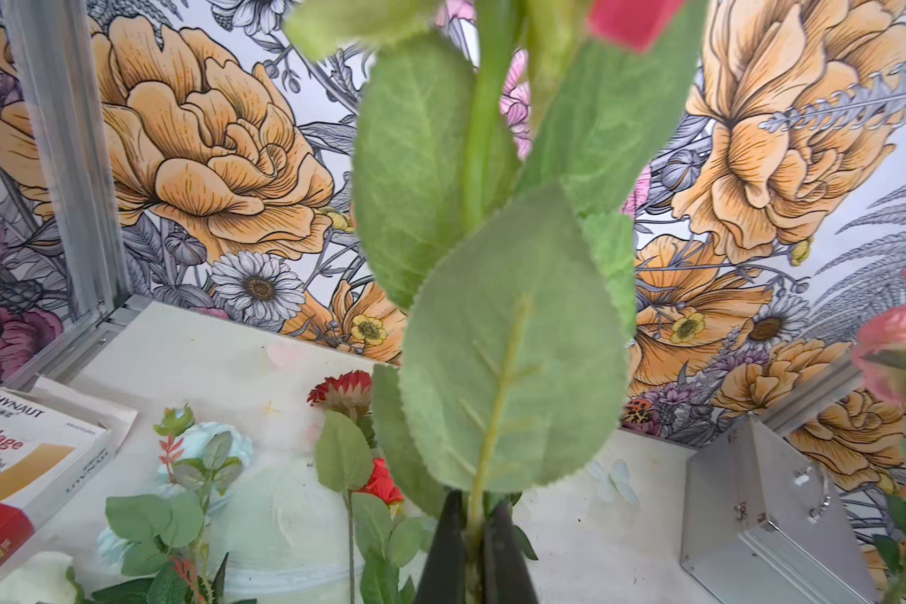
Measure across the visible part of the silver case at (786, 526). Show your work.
Real span ≈ 23.0 cm
Edges: (720, 600), (825, 485)
Span in the image = √((825 - 720)² + (600 - 485)²) = 156 px
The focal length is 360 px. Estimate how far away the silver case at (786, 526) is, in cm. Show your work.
Depth = focal length · real span / span in the image = 360 · 23.0 / 156 = 53.1 cm
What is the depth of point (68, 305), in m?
0.428
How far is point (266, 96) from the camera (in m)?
0.376
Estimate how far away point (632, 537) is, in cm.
57.3
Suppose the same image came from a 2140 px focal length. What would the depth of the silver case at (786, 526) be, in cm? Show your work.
Depth = focal length · real span / span in the image = 2140 · 23.0 / 156 = 315.5 cm
